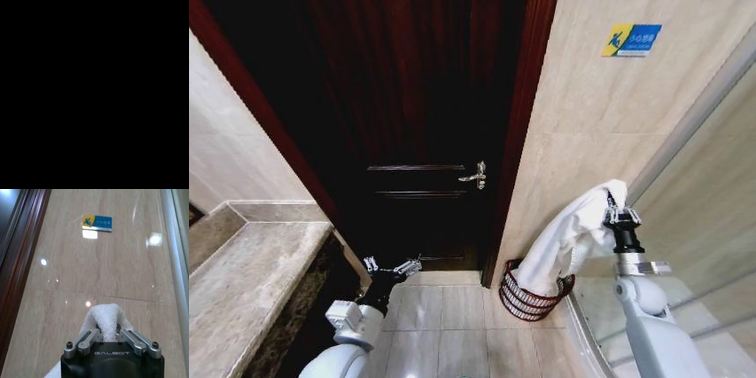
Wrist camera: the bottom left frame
* **the towel at (106, 318) or the spot at pixel (158, 337) nearer camera:** the towel at (106, 318)
* **the spot at pixel (152, 221) or the spot at pixel (131, 285) nearer camera:** the spot at pixel (131, 285)
* **the spot at pixel (107, 222) or the spot at pixel (115, 352) nearer camera:** the spot at pixel (115, 352)
